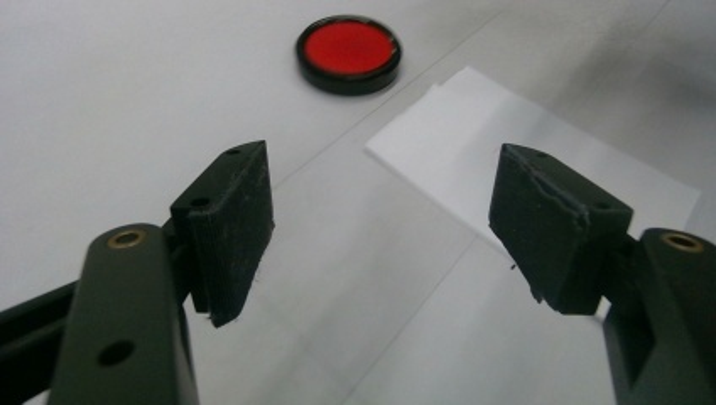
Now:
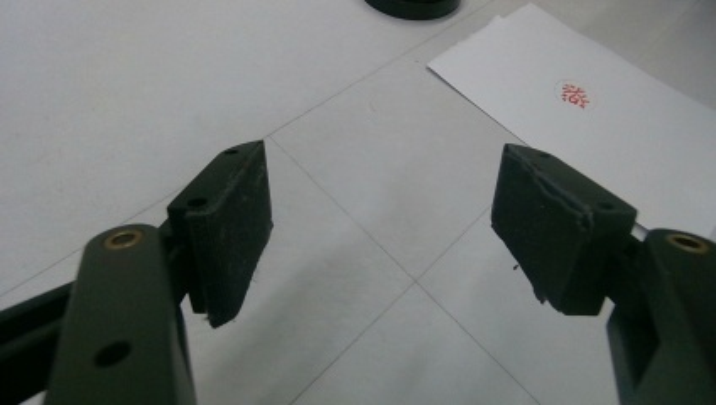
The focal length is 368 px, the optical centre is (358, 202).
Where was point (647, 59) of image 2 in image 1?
[582, 115]
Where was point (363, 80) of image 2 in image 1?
[301, 169]
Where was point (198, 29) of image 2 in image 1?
[137, 130]
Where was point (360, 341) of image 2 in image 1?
out of view
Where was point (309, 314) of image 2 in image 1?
out of view
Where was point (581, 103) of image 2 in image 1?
hidden
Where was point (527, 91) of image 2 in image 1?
[465, 164]
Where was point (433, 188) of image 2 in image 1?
[369, 283]
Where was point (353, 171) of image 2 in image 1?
[289, 273]
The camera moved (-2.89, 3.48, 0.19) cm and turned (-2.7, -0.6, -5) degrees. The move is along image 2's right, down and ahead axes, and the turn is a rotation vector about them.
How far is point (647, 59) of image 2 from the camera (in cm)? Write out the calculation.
Same point in image 1: (582, 115)
Lens distortion: small
Without the rotation = (582, 115) rotated by (2.7, 0.6, 5) degrees = (597, 116)
Shift in y = 116 - 59 = 57 px
Pixels from centre = 116 - 202 = -86 px
Depth = (focal length × move down - pixels from centre × move ahead) / shift = (368 × 3.48 - (-86) × 0.19) / 57 = (1280.64 - (-16.34)) / 57 = 1296.98 / 57 = 22.8 cm
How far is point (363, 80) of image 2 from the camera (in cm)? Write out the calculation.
Same point in image 1: (301, 169)
Lens distortion: small
Without the rotation = (301, 169) rotated by (2.7, 0.6, 5) degrees = (308, 147)
Shift in y = 147 - 80 = 67 px
Pixels from centre = 147 - 202 = -55 px
Depth = (focal length × move down - pixels from centre × move ahead) / shift = (368 × 3.48 - (-55) × 0.19) / 67 = (1280.64 - (-10.45)) / 67 = 1291.09 / 67 = 19.3 cm
